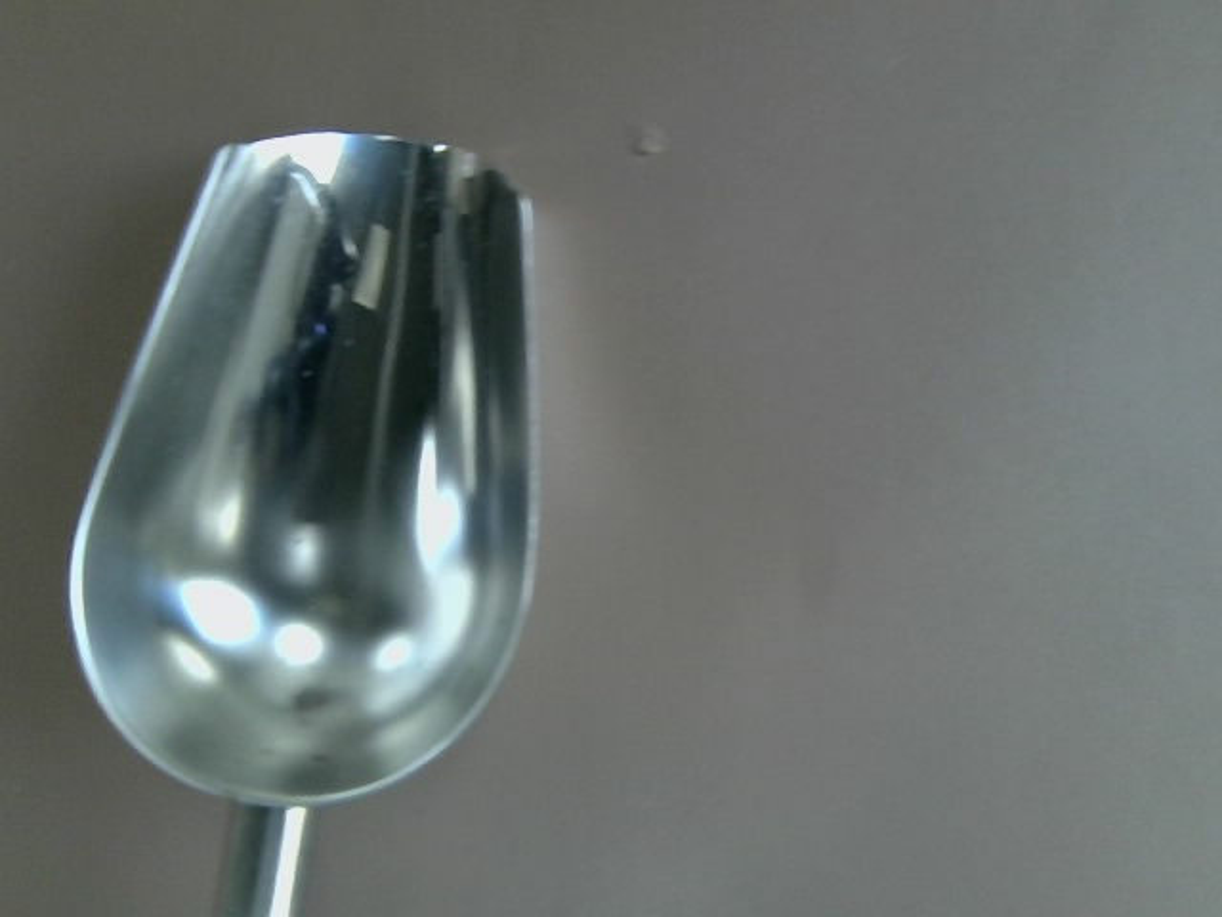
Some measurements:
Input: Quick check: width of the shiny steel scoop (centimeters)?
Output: 9.4 centimeters
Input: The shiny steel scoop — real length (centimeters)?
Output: 15.0 centimeters or so.
